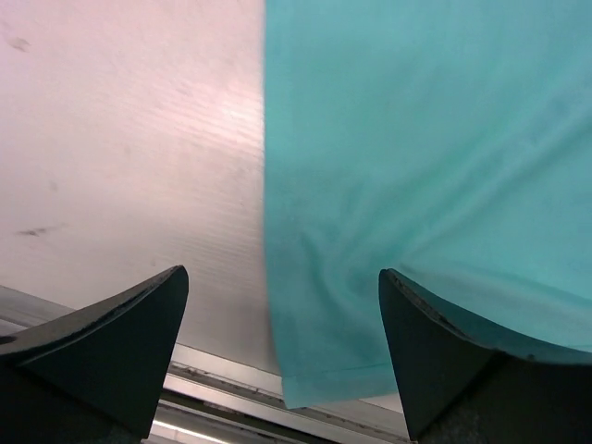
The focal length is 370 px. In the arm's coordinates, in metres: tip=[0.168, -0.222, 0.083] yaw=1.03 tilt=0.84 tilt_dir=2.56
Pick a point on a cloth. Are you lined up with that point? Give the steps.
Cloth: at (428, 124)
Going straight down, the gripper lands at: (281, 250)
Gap right in the image ≈ 0.081 m
Gap up in the image ≈ 0.072 m
Image right, in the arm's axes = (cos(yaw), sin(yaw)) = (cos(1.03), sin(1.03)) = (0.515, 0.857)
Image up, in the arm's axes = (-sin(yaw), cos(yaw)) = (-0.857, 0.515)
Move = gap right · image right + gap up · image up = 0.081 · (0.515, 0.857) + 0.072 · (-0.857, 0.515) = (-0.020, 0.106) m
Target = tip + move = (0.168, -0.222) + (-0.020, 0.106) = (0.148, -0.116) m
Distance to move = √((-0.020)² + 0.106²) = 0.108 m
Lined up (within 0.02 m)? 0.108 ≥ 0.02, so no
